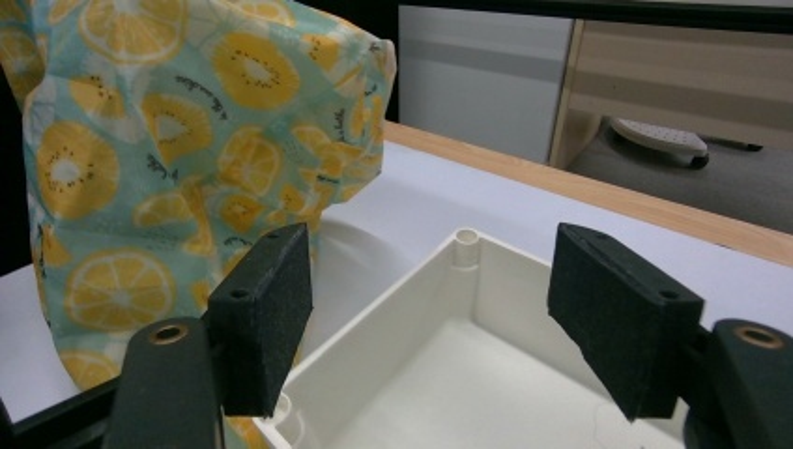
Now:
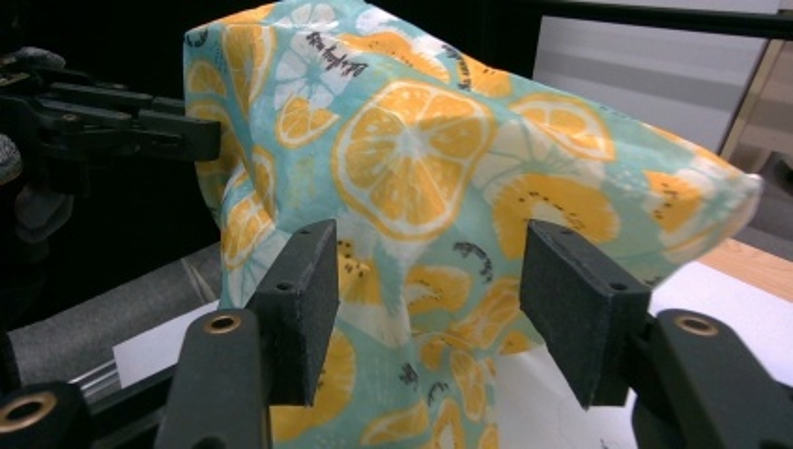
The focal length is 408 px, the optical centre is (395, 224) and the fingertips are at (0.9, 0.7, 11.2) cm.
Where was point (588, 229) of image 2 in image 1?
[279, 74]
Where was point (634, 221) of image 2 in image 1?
[301, 62]
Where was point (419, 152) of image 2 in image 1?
[132, 10]
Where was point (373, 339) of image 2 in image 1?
[128, 144]
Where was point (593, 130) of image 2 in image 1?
[283, 14]
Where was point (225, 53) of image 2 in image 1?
out of view
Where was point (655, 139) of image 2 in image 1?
[318, 17]
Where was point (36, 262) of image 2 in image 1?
out of view
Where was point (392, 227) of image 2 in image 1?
[118, 57]
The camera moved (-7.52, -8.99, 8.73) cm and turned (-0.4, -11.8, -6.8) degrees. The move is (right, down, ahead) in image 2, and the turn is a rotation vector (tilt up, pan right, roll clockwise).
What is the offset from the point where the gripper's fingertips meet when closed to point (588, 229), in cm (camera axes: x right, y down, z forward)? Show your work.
Match in image 1: (279, 74)
Lens distortion: small
Corrected for the turn = (279, 74) rotated by (0.4, 11.8, 6.8) degrees = (384, 68)
Shift in x = 384 - 588 = -204 px
Pixels from centre = 384 - 395 = -11 px
Depth = (focal length * move right - pixels from centre * move ahead) / shift = (408 * (-7.52) - (-11) * 8.73) / (-204) = (-3068.16 - (-96.03)) / (-204) = -2972.13 / (-204) = 14.6 cm
Right of the camera = (x - centre x) * depth / focal length = (588 - 395) * 14.6 / 408 = 6.9 cm
Down from the camera = (y - centre y) * depth / focal length = (229 - 224) * 14.6 / 408 = 0.2 cm
Offset = (right, down, depth) - fingertips = (6.9, 0.2, 14.6) - (0.9, 0.7, 11.2) = (6.0, -0.5, 3.4) cm
Would the fingertips close on that exact spot? no
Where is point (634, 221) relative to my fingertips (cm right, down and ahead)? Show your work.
Match in image 1: (301, 62)
Lens distortion: small
Corrected for the turn = (301, 62) rotated by (0.4, 11.8, 6.8) degrees = (406, 57)
Shift in x = 406 - 634 = -228 px
Pixels from centre = 406 - 395 = 11 px
Depth = (focal length * move right - pixels from centre * move ahead) / shift = (408 * (-7.52) - 11 * 8.73) / (-228) = (-3068.16 - 96.03) / (-228) = -3164.19 / (-228) = 13.9 cm
Right of the camera = (x - centre x) * depth / focal length = (634 - 395) * 13.9 / 408 = 8.1 cm
Down from the camera = (y - centre y) * depth / focal length = (221 - 224) * 13.9 / 408 = -0.1 cm
Offset = (right, down, depth) - fingertips = (8.1, -0.1, 13.9) - (0.9, 0.7, 11.2) = (7.2, -0.8, 2.7) cm
Would the fingertips close on that exact spot? no
